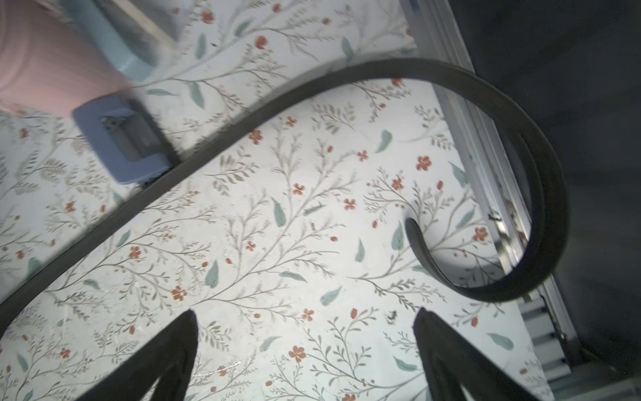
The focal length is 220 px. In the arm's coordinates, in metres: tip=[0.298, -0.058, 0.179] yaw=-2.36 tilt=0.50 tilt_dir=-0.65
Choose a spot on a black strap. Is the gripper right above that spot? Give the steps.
Black strap: pixel (548, 234)
Where the gripper would land: (323, 246)
Error right in the image ~ 0.233 m
Error up in the image ~ 0.019 m
Image right, in the arm's axes = (cos(yaw), sin(yaw)) = (cos(-2.36), sin(-2.36)) = (-0.710, -0.704)
Image up, in the arm's axes = (-sin(yaw), cos(yaw)) = (0.704, -0.710)
Move = error right * image right + error up * image up = 0.233 * (-0.710, -0.704) + 0.019 * (0.704, -0.710) = (-0.152, -0.178) m
Goal = tip + move = (0.298, -0.058) + (-0.152, -0.178) = (0.146, -0.236) m
Distance to move = sqrt((-0.152)**2 + (-0.178)**2) = 0.234 m
Lined up (within 0.02 m)? 0.234 >= 0.02, so no
